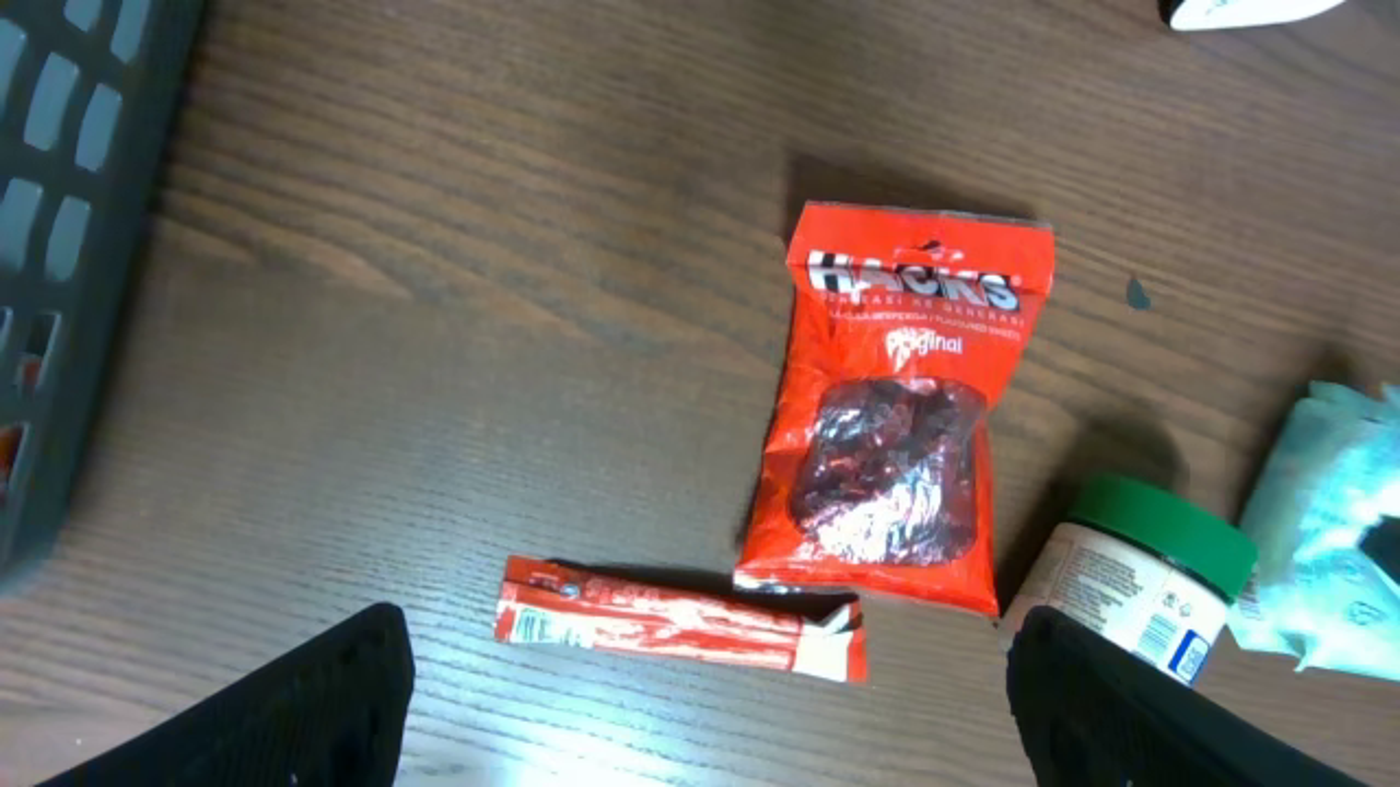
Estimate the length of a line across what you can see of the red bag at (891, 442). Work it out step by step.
Physical span ≈ 15.1 cm
Endpoints: (867, 588), (929, 213)
Span in pixels = √((929 − 867)² + (588 − 213)²) = 380 px
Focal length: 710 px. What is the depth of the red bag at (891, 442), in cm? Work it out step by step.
Distance = focal length × physical span / span in pixels = 710 × 15.1 / 380 = 28.2 cm
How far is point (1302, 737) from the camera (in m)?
0.343
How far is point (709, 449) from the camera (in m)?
0.299
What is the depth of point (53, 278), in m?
0.221
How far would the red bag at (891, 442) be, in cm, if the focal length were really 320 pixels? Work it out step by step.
Distance = focal length × physical span / span in pixels = 320 × 15.1 / 380 = 12.7 cm
